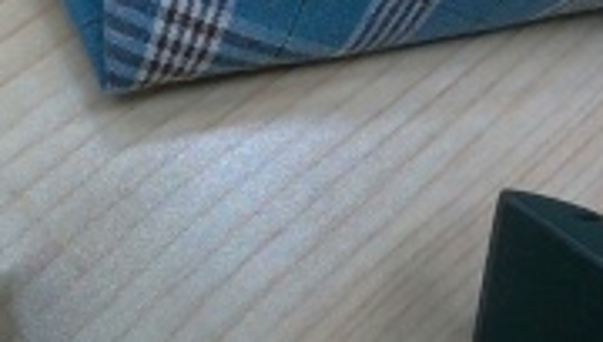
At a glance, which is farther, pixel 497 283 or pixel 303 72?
pixel 303 72

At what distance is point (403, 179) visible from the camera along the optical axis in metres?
0.12

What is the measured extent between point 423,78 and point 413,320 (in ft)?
0.15

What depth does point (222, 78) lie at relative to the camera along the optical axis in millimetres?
128

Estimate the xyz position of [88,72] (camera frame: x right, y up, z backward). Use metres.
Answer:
(-0.037, 0.017, -0.122)

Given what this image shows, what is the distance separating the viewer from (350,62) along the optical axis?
135 mm

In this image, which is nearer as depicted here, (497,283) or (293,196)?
(497,283)

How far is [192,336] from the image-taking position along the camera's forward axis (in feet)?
0.34

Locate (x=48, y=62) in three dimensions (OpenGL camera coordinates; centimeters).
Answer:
(-4.4, 1.9, -12.2)

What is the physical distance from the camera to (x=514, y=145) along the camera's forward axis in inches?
5.15

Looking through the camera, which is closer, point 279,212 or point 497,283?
point 497,283

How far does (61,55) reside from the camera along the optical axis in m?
0.12

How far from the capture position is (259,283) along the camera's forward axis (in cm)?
11.0

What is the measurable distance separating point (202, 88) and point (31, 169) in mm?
33

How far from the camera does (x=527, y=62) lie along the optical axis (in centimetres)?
14.1

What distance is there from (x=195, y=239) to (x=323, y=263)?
0.02 meters

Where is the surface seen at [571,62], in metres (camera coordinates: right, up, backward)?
(0.047, 0.020, -0.143)

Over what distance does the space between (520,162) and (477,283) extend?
0.077 ft

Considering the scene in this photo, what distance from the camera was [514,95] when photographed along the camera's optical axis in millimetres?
137

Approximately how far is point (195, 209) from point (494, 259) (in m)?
0.04

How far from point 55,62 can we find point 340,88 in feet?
0.16
